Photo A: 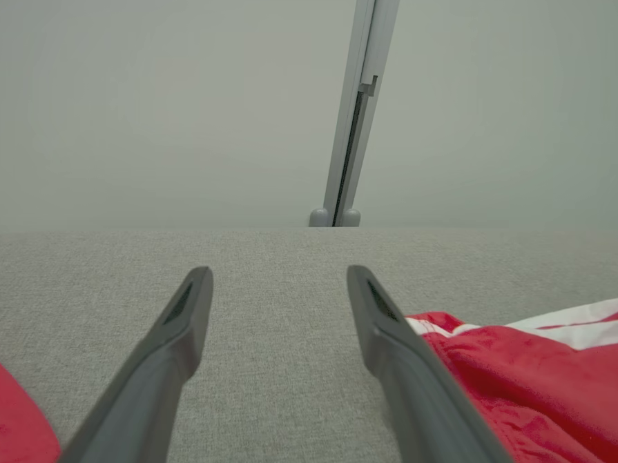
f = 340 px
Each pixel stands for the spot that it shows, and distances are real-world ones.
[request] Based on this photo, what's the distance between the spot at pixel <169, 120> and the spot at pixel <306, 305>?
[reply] About 0.479 m.
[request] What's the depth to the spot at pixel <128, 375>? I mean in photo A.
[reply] About 0.064 m.
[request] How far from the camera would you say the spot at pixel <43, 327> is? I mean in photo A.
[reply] About 0.217 m.
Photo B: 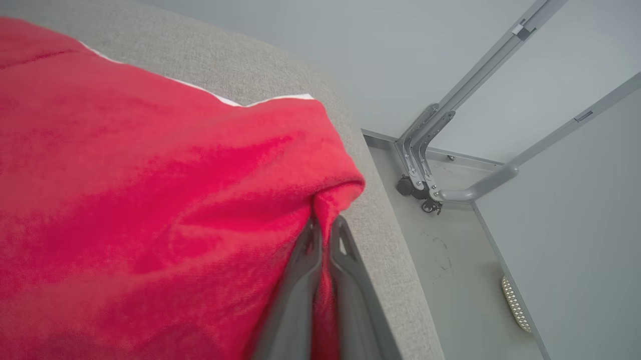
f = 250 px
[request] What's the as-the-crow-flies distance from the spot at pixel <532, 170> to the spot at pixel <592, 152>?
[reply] About 0.124 m.
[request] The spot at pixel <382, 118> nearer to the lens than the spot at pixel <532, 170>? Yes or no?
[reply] No.
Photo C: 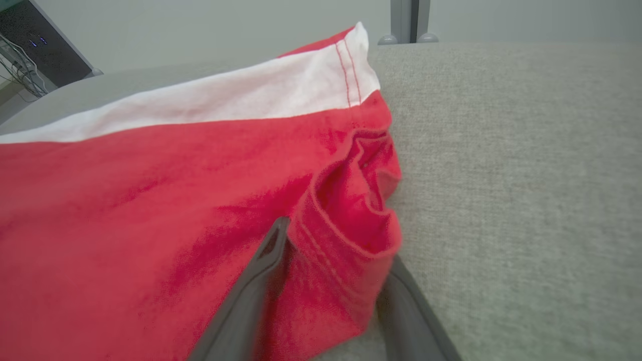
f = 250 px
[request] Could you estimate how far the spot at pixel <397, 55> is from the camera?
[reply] About 0.184 m.
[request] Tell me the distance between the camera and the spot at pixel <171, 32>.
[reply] About 0.614 m.
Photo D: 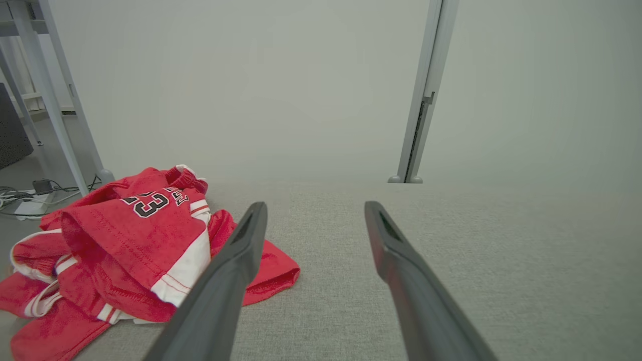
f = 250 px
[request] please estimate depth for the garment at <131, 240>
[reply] About 0.204 m.
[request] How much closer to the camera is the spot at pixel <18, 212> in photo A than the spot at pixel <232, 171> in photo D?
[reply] 0.193 m.
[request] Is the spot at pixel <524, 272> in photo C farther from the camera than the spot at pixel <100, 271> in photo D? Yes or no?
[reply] No.
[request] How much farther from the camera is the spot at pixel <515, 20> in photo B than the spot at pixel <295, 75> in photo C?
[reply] 0.433 m.
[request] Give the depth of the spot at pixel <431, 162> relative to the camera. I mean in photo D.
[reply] About 0.799 m.
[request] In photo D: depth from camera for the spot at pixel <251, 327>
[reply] About 0.208 m.
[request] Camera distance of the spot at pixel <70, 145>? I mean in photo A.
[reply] About 0.574 m.
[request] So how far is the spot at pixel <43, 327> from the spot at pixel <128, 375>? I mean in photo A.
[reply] About 0.215 m.
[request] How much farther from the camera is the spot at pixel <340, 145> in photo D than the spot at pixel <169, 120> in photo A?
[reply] 0.176 m.
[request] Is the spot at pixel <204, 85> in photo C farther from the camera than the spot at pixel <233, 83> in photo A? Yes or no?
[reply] No.
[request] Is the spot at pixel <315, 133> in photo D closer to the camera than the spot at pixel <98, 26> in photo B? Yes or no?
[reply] No.
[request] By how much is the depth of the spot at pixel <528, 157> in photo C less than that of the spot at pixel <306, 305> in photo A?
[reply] 0.168 m.
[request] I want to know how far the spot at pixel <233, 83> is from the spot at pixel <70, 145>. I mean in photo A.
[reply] About 0.307 m.
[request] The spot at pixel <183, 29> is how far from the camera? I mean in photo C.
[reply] About 0.596 m.
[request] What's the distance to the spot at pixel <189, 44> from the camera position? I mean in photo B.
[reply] About 0.214 m.
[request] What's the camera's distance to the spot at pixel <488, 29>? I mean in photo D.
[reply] About 0.620 m.
